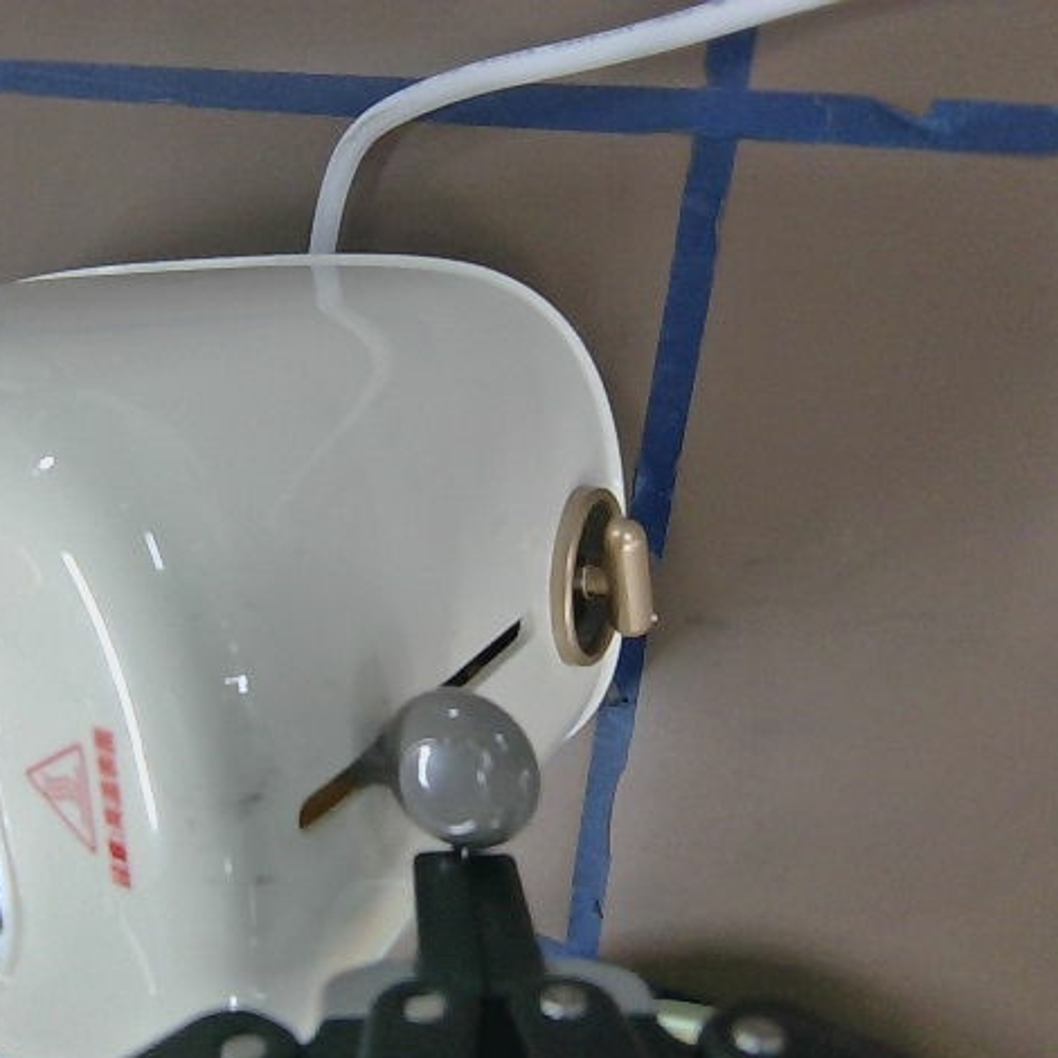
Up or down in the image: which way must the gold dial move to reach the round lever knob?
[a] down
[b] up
[a] down
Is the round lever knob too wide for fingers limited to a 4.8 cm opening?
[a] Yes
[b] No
[b] No
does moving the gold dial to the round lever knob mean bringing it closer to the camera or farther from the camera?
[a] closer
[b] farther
[a] closer
